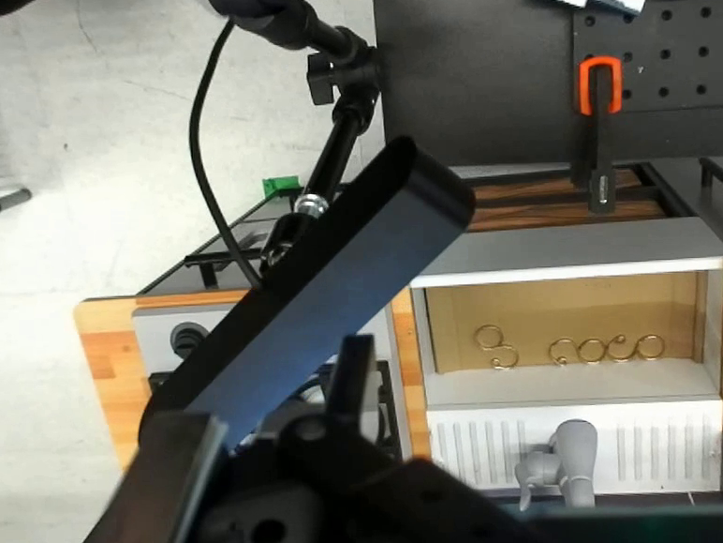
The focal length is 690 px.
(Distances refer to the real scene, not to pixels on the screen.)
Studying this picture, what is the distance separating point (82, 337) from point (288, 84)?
0.663 m

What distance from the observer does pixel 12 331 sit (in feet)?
5.551

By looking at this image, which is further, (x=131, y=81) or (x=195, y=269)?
(x=131, y=81)

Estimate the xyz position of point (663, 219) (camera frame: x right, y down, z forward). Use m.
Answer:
(0.380, -0.065, 0.827)

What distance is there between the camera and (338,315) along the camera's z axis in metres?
0.270

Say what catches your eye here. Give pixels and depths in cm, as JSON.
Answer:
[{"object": "tap", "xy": [574, 457], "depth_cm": 74.6}]

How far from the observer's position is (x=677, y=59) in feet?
1.556

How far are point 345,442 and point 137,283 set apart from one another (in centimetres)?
153.9

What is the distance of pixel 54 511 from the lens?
186.6 centimetres

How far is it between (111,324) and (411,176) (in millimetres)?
686

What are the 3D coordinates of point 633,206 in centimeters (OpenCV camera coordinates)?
(38.6, -9.2, 93.8)

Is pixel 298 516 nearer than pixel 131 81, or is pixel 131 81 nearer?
pixel 298 516

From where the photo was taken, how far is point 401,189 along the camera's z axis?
0.238 meters

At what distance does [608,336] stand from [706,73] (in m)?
0.419

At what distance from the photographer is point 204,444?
0.360 ft

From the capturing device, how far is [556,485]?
77.8cm

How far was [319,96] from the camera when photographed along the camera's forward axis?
515mm

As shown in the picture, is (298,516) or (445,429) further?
(445,429)
